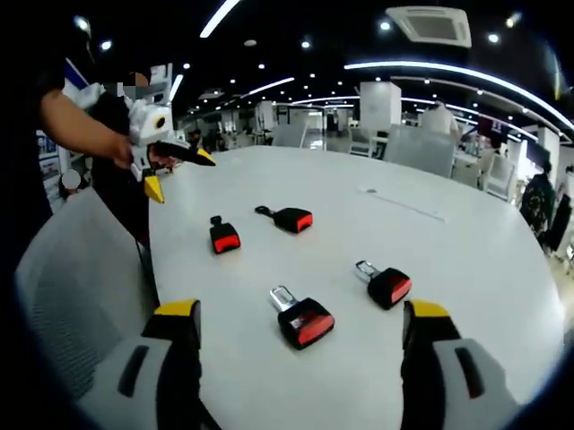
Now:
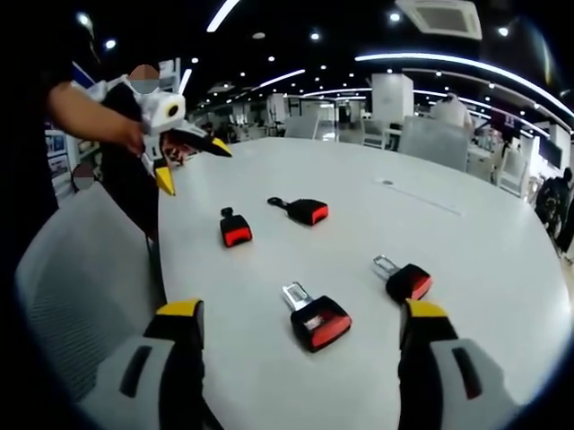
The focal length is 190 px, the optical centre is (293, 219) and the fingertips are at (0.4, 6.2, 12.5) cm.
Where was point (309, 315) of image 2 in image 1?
[295, 315]
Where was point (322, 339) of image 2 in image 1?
[307, 337]
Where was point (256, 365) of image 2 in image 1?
[246, 364]
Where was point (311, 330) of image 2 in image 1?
[297, 329]
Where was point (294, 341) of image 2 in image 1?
[281, 340]
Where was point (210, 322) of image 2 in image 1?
[203, 324]
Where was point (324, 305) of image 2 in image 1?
[308, 306]
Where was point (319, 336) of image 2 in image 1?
[305, 334]
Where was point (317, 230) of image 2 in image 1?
[302, 238]
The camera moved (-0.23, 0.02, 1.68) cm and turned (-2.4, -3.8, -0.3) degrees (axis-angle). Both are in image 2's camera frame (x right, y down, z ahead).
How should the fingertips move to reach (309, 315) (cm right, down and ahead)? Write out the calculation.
Same point in image 1: (295, 315)
Lens distortion: small
Corrected for the turn = (295, 315) rotated by (2.4, 3.8, 0.3) degrees = (307, 306)
Shift in y = 306 - 315 = -9 px, too small to triangulate
Depth ≈ 16.5 cm
Right of the camera ≈ 1.6 cm
Down from the camera ≈ 9.3 cm
From the fingertips = (right, down, depth) - fingertips = (1.6, 9.3, 16.5) - (0.4, 6.2, 12.5) = (1.2, 3.1, 4.0) cm
Between the fingers? no
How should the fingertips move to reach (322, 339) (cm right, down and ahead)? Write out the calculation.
Same point in image 1: (307, 337)
Lens distortion: too large to triangulate
Depth ≈ 14.8 cm
Right of the camera ≈ 2.7 cm
Down from the camera ≈ 11.1 cm
From the fingertips = (right, down, depth) - fingertips = (2.7, 11.1, 14.8) - (0.4, 6.2, 12.5) = (2.3, 4.9, 2.3) cm
Between the fingers? no
